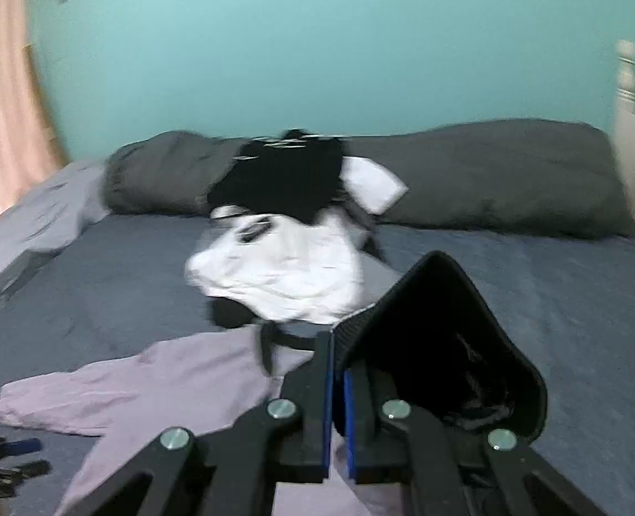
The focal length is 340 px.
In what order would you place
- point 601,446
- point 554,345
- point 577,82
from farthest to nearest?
1. point 577,82
2. point 554,345
3. point 601,446

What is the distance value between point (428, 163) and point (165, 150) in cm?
93.1

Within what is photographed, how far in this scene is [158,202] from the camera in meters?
1.117

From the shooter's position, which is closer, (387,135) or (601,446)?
(601,446)

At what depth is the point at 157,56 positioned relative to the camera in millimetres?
1145

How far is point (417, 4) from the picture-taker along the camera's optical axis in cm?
80.5

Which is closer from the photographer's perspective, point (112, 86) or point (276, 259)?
point (276, 259)

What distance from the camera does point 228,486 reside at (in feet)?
0.179

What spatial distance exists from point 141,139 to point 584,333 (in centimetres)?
176.7

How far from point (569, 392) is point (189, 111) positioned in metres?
1.515

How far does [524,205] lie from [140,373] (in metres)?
0.935

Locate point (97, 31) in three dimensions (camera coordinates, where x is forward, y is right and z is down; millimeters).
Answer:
(1123, -1086, -1082)

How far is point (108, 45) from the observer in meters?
1.160

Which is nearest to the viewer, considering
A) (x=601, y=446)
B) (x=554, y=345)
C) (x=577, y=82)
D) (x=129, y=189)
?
(x=601, y=446)

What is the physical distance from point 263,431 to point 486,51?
113.4 cm

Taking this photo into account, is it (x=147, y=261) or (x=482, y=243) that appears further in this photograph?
(x=147, y=261)

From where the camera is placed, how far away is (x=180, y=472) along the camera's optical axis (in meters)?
0.057

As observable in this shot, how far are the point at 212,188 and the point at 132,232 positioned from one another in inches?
14.80

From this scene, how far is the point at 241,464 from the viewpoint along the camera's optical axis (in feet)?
0.199

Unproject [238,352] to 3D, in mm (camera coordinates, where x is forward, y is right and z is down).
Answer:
(587, -143, 169)

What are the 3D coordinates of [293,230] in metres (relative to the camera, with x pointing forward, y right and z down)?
(0.802, -0.057, -0.064)

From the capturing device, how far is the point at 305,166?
0.869m

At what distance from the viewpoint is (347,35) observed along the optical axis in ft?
3.066
